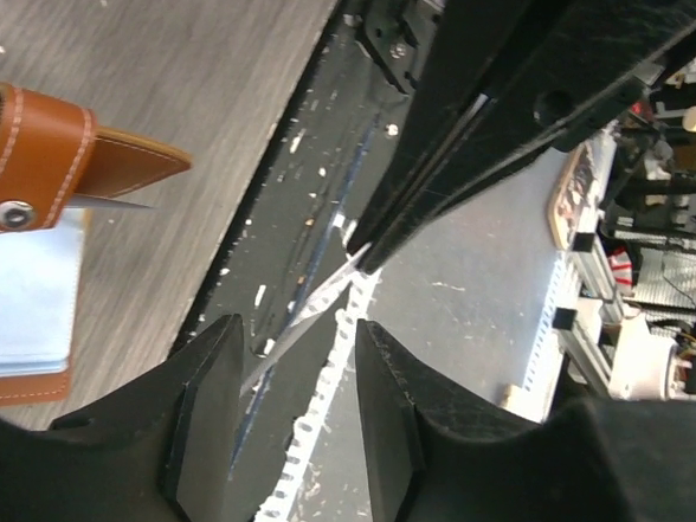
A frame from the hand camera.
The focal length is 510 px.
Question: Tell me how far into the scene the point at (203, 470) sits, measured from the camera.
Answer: 8.8cm from the camera.

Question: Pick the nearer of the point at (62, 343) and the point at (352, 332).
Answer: The point at (62, 343) is closer to the camera.

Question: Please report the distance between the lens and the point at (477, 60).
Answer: Somewhere near 13.3cm.

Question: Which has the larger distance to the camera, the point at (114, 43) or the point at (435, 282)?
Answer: The point at (435, 282) sits farther back.

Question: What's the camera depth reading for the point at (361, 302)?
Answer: Around 36.4cm.

